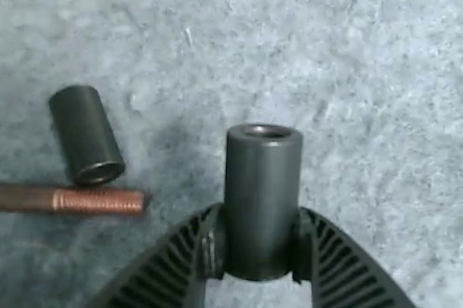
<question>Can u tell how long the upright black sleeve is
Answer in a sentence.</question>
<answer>The longest visible dimension of the upright black sleeve is 1.6 in.</answer>
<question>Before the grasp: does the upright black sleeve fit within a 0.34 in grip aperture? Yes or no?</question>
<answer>no</answer>
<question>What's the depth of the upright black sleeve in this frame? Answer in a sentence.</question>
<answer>The depth at the upright black sleeve is 4.4 in.</answer>
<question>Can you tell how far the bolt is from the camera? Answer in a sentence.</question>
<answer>The estimated depth of the bolt from the camera is 6.4 in.</answer>
